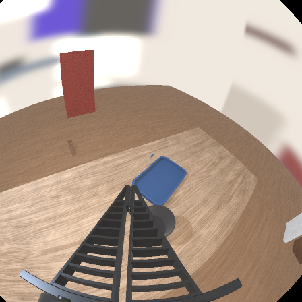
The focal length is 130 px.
Compare the surface at [104, 116] with the tray at [160, 181]: which one is closer to the camera?
=> the tray at [160, 181]
how far away is the surface at [96, 171] from the camera in this shot
I need it in mm.
=> 443 mm
Please report the distance between the lens and the surface at [163, 216]. I need it in mm.
=> 333 mm
I'd like the distance from the camera to the surface at [4, 178]. I need it in mm.
=> 911 mm
